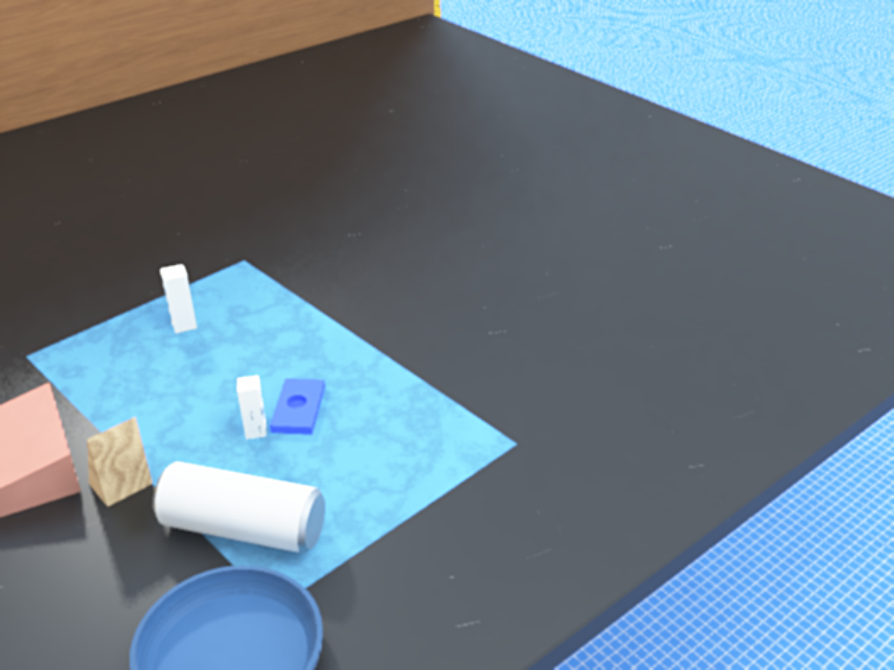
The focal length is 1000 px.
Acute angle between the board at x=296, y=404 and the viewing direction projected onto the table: 5 degrees
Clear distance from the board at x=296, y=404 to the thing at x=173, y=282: 14.7 centimeters
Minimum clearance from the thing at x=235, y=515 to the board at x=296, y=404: 9.3 centimeters
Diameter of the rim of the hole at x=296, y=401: 2.0 centimeters
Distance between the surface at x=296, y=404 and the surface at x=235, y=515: 18.9 centimeters
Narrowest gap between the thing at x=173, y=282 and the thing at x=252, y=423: 17.8 centimeters
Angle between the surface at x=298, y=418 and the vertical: 90 degrees
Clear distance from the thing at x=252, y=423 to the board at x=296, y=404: 0.4 centimeters
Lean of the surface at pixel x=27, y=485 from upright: 1 degree
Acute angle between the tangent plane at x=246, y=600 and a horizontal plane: 3 degrees
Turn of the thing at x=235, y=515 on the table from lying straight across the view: 15 degrees
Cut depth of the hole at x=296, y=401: 0.7 centimeters
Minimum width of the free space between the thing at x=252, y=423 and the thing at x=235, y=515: 7.8 centimeters
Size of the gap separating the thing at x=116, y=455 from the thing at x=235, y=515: 3.6 centimeters
